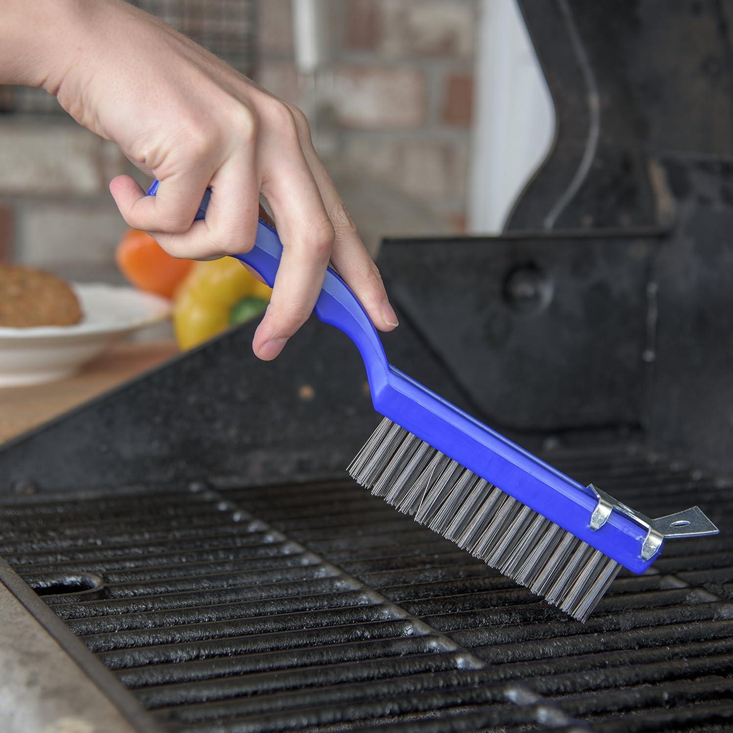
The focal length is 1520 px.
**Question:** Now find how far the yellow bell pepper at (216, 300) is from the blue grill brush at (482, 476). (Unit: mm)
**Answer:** Approximately 565 mm.

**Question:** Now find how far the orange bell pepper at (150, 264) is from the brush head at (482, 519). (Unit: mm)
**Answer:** Approximately 636 mm.

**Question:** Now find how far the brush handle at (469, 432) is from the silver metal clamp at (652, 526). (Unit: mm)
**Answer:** Approximately 86 mm.

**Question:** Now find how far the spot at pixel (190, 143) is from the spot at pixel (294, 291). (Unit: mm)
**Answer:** Approximately 76 mm.

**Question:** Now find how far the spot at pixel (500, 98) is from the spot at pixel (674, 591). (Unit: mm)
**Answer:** Approximately 1048 mm.

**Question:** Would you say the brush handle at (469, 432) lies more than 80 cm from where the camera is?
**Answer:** Nope.

